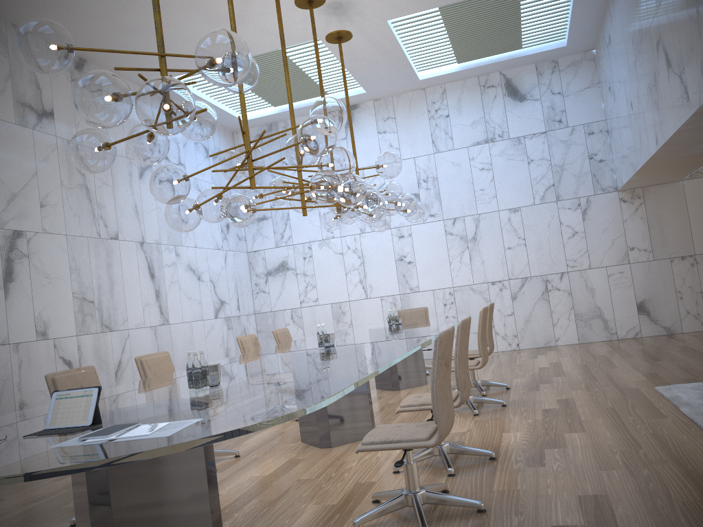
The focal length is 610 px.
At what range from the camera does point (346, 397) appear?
532cm

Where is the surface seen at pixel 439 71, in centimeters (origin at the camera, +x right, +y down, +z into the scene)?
(155, -342, 1080)

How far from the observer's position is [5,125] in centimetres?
686

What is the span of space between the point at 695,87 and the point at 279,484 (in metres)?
4.84

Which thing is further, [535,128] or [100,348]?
[535,128]

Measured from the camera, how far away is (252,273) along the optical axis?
12269 millimetres

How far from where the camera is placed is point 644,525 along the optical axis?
9.28 ft

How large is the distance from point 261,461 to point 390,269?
675 cm

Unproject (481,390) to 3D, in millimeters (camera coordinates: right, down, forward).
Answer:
(1438, 1407, 6729)

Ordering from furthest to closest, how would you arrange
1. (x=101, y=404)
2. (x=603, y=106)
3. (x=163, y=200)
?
(x=603, y=106), (x=163, y=200), (x=101, y=404)

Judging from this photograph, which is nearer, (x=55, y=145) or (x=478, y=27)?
(x=55, y=145)

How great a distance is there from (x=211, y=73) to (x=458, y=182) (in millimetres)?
8553

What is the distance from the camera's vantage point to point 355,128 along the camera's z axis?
11.7 meters

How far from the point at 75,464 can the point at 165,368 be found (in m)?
3.73

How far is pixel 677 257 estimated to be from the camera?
10.1 m

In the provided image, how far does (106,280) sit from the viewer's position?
812 centimetres

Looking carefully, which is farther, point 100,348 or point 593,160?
point 593,160

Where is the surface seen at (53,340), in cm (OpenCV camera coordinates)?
(-346, 89, 708)

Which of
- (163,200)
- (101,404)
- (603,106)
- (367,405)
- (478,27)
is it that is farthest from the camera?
(603,106)

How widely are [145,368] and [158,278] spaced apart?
4.32 meters

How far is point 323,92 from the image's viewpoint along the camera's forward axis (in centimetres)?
665

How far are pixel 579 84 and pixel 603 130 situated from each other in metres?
0.90

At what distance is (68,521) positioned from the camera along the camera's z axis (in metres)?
4.10
